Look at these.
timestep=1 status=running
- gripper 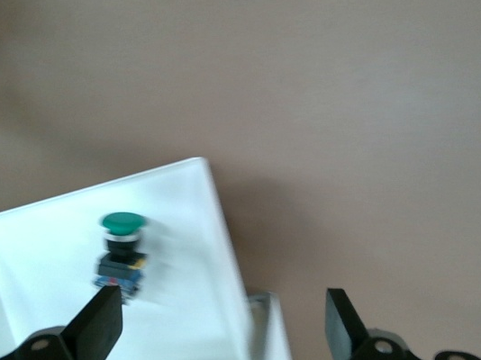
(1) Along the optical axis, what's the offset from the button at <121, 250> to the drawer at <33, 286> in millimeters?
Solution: By about 64 millimeters.
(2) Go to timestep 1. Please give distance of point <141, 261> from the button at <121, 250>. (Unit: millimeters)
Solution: I get 24 millimeters.
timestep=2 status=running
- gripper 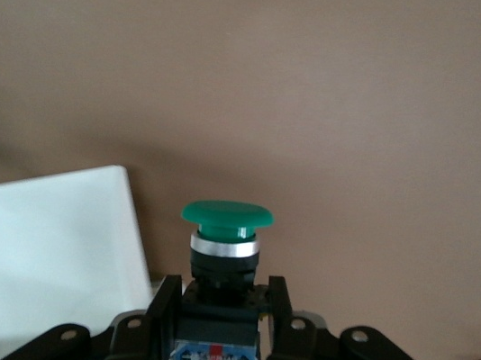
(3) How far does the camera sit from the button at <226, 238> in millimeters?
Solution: I'd say 141 millimeters.
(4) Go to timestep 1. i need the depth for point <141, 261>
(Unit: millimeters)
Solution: It's about 356 millimeters away.
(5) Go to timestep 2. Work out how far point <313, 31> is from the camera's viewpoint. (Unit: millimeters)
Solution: Around 416 millimeters.
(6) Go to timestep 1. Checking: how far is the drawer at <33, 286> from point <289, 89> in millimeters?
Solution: About 366 millimeters apart.
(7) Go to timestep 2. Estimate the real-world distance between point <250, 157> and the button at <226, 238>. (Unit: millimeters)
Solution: Close to 313 millimeters.
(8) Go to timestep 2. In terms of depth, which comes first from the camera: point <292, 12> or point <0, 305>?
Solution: Point <292, 12>, it seems.
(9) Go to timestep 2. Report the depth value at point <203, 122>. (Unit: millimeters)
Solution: Roughly 448 millimeters from the viewpoint.
